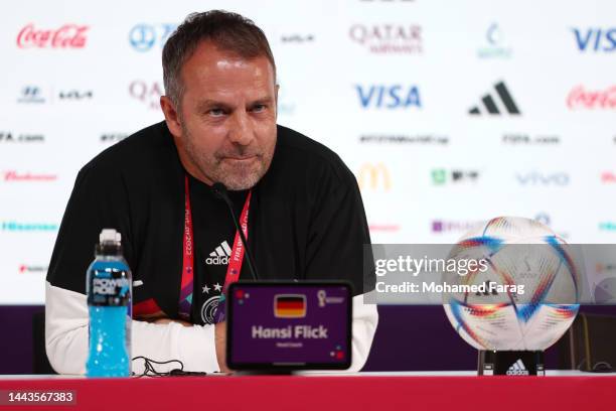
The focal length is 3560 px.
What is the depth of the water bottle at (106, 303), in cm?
452.8
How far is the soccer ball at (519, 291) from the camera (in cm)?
478.0
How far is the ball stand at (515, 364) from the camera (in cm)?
472.0
